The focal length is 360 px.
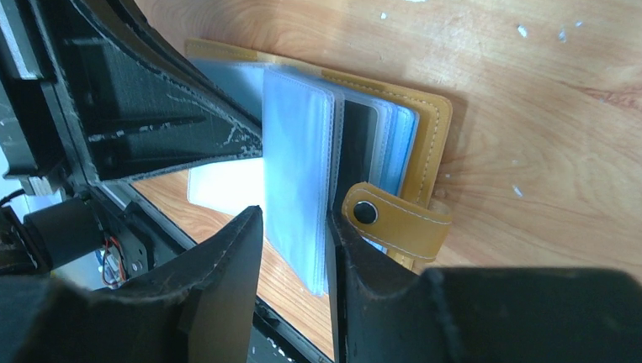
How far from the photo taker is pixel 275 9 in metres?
0.166

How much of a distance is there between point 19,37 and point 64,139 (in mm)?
41

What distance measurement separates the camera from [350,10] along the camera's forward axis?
14.5 cm

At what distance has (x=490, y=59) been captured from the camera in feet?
0.400

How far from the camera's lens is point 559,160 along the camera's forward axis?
0.397ft

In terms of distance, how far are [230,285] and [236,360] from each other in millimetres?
26

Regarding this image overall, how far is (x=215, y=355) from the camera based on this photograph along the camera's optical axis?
0.261ft

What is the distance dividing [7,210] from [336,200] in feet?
1.144

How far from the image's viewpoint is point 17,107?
4.95 inches

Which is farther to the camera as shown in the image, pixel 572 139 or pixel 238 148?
pixel 238 148

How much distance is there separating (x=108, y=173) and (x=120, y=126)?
0.90 inches

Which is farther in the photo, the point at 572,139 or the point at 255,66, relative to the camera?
the point at 255,66

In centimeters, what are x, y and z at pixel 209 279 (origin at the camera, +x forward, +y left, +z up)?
(7.7, 2.4, -2.1)

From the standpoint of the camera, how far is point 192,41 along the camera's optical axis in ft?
0.682

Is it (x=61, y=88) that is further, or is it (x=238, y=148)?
(x=238, y=148)

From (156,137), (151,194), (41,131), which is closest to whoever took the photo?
(41,131)

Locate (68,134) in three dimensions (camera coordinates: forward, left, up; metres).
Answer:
(0.140, 0.102, 0.019)

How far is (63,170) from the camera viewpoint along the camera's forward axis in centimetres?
14.5

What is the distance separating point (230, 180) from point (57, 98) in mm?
94

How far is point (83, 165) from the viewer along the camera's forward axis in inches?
5.84

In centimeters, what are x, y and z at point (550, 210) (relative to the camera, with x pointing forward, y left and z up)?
(12.8, -8.0, -1.0)

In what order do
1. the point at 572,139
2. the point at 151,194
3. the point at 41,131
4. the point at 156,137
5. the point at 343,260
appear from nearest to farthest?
the point at 343,260, the point at 572,139, the point at 41,131, the point at 156,137, the point at 151,194

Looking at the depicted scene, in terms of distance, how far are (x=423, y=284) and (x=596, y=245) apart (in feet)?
0.386
